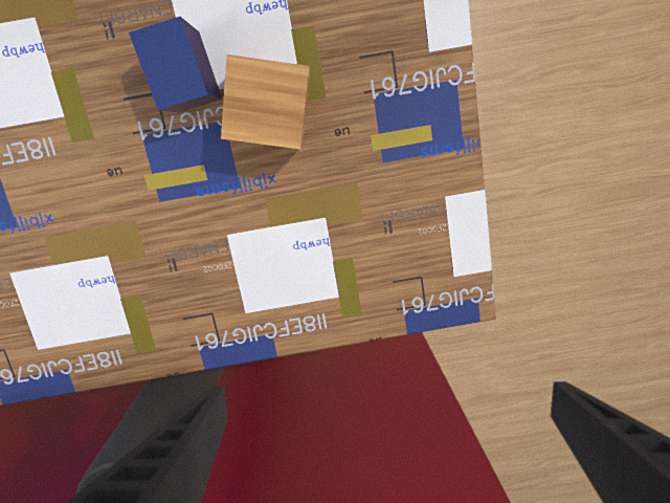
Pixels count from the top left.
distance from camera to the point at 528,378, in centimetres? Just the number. 143.3
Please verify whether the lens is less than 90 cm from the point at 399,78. yes
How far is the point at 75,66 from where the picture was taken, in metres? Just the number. 0.378
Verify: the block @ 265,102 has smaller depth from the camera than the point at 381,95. yes
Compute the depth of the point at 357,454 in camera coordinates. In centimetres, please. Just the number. 67.1
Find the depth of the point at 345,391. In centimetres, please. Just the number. 83.3
